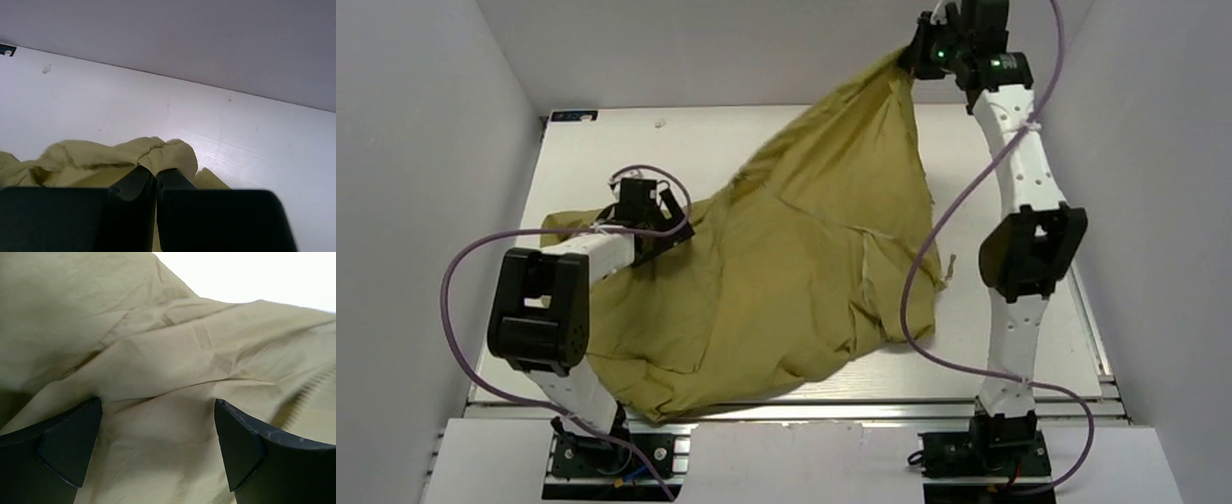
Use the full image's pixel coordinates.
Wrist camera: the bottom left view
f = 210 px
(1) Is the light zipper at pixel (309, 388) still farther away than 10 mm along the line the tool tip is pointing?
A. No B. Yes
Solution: B
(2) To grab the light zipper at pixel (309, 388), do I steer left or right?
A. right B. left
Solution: A
